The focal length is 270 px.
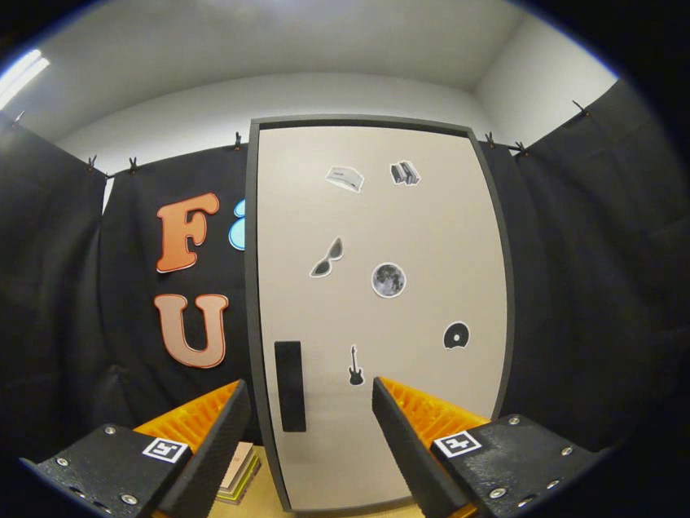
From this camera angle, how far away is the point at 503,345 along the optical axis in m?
0.317

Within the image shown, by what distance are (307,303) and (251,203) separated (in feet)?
0.515

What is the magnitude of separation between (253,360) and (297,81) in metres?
2.025

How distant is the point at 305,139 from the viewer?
0.339m

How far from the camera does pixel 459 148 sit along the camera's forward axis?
36.8 cm

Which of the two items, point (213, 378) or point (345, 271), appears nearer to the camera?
point (345, 271)

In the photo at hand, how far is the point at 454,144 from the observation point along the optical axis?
1.209ft

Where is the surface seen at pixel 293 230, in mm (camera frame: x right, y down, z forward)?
(-60, -39, 311)

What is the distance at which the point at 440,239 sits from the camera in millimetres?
332

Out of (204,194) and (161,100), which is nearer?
(204,194)

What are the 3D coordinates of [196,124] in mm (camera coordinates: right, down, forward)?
(-928, -1048, 1347)

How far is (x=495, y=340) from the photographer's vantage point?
0.317m

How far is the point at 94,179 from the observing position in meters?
0.732

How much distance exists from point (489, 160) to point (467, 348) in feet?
3.468

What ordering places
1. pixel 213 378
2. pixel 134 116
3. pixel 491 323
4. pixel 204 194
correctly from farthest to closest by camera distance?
pixel 134 116
pixel 204 194
pixel 213 378
pixel 491 323

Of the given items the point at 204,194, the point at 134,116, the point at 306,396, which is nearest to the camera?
the point at 306,396

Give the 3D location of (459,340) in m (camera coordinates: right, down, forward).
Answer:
(0.154, 0.118, 0.312)

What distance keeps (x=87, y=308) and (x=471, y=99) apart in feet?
8.983

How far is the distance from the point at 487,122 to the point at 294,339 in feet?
6.843

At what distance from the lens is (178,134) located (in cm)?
132.4

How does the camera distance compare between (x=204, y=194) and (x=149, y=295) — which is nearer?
(x=149, y=295)

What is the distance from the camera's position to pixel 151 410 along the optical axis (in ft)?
2.043

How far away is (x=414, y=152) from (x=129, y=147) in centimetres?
202.7
